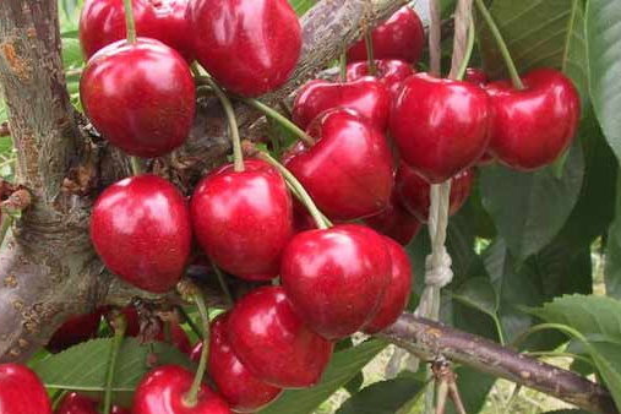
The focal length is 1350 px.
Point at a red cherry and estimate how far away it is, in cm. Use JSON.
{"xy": [244, 219], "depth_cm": 27.7}
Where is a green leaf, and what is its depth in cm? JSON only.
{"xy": [532, 202], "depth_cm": 42.4}
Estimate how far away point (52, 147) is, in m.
0.294
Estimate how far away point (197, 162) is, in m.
0.306
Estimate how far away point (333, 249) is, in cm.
27.7
